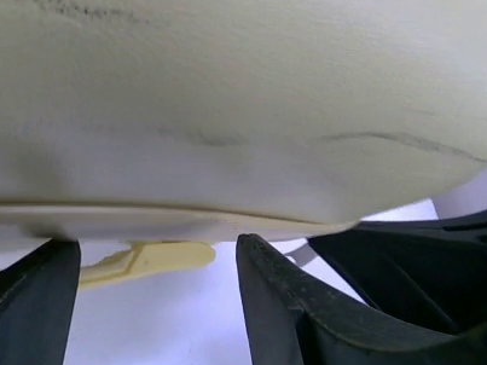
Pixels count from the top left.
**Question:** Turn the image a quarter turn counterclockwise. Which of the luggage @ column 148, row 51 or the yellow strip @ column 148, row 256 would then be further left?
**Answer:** the luggage

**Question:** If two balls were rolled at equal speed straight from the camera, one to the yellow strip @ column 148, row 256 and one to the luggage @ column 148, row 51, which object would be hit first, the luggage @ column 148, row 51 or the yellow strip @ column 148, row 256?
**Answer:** the luggage

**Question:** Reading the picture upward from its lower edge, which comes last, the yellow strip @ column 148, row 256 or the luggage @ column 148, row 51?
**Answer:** the luggage

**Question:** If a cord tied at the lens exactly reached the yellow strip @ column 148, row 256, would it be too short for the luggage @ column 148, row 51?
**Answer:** no

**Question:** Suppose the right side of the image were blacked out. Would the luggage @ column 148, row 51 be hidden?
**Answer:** no

